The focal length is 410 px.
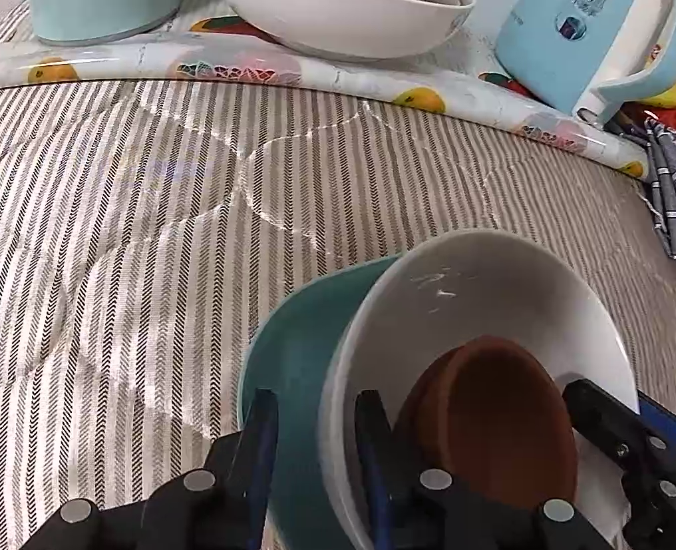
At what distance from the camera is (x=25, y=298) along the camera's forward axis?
0.483 ft

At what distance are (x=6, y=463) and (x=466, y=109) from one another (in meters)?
0.337

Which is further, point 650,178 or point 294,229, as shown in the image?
point 650,178

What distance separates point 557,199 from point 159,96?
284 mm

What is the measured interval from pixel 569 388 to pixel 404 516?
0.331 ft

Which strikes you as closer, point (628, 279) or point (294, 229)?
point (294, 229)

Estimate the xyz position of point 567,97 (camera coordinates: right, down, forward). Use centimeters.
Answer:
(21.2, -16.5, 30.9)

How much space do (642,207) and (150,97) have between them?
1.423ft

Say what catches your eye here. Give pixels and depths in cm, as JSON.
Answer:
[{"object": "white bowl", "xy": [488, 289], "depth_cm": 14.0}, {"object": "blue kettle", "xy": [601, 22], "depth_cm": 24.5}, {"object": "small brown bowl", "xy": [502, 423], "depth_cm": 12.9}, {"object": "teal plate", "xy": [301, 349], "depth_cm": 12.7}, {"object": "rolled fruit-print mat", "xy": [256, 70], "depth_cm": 22.6}]

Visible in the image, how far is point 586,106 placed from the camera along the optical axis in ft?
0.996

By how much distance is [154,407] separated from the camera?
146 millimetres

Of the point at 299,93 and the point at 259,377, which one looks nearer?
the point at 259,377

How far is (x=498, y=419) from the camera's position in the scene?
0.129 meters

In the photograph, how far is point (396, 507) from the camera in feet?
0.231

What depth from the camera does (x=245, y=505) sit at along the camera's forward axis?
69 millimetres

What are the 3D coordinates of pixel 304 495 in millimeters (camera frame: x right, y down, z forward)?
(-9, 64, 107)

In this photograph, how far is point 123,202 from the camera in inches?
7.14

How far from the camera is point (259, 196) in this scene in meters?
0.203
